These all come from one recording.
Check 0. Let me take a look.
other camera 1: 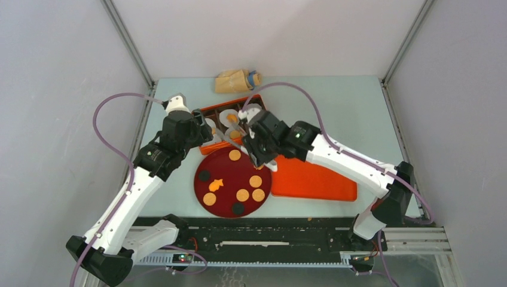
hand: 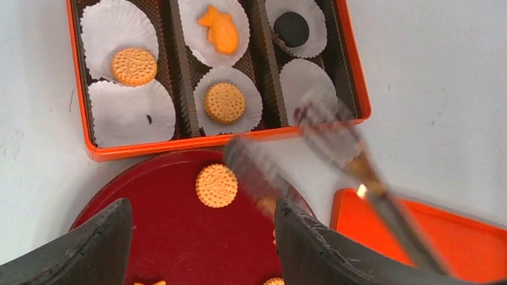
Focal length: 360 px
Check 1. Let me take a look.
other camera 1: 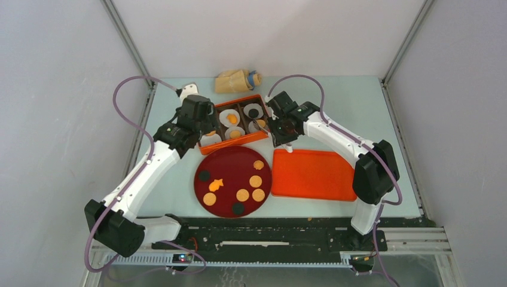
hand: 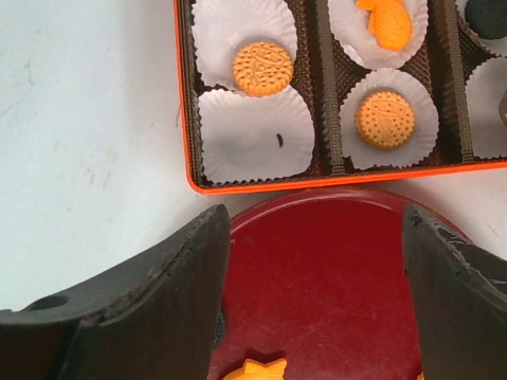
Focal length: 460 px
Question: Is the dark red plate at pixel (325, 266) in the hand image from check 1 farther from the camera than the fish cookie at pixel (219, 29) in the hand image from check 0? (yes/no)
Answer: no

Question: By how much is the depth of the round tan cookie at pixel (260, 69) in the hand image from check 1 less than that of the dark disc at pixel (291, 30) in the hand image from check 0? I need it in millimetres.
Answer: 101mm

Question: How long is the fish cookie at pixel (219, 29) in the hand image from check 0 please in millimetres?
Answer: approximately 63mm

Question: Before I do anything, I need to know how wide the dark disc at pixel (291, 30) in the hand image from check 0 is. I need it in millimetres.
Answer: approximately 45mm

